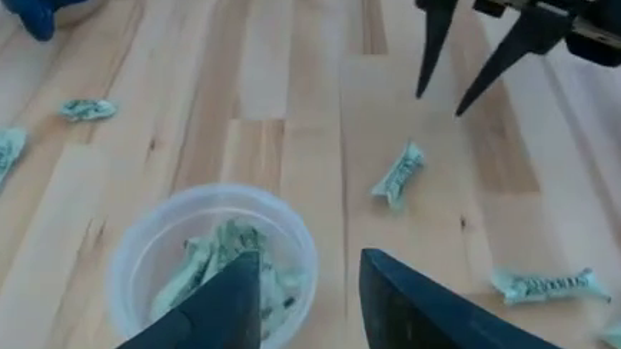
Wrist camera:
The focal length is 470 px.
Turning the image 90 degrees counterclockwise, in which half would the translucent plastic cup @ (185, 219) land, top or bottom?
bottom
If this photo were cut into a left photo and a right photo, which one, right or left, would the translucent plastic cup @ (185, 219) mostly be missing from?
right
